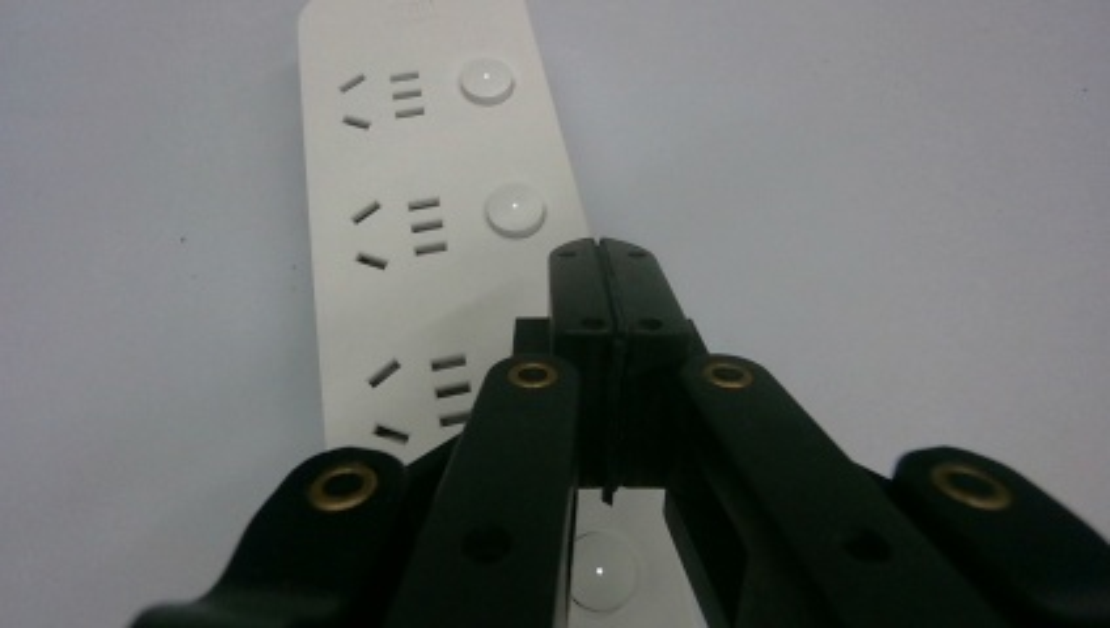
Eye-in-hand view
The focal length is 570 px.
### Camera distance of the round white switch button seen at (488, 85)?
Around 15.6 cm.

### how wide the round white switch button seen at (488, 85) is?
Around 1.4 cm.

